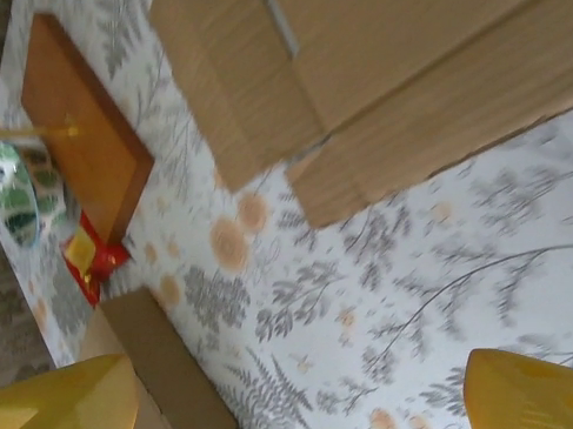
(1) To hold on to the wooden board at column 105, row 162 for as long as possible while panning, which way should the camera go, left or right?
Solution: left
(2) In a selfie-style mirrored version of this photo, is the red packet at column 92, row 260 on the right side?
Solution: yes
